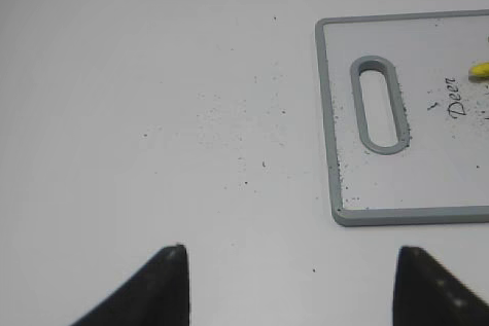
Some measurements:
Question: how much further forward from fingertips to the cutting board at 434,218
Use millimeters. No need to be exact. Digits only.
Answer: 225

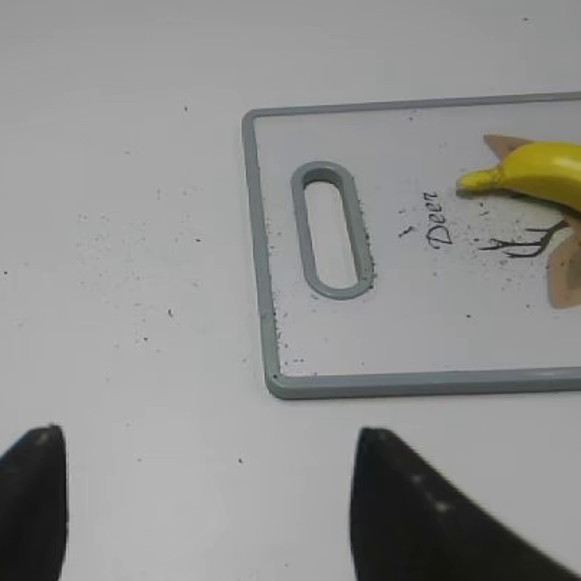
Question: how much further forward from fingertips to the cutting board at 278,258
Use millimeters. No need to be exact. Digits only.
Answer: 301

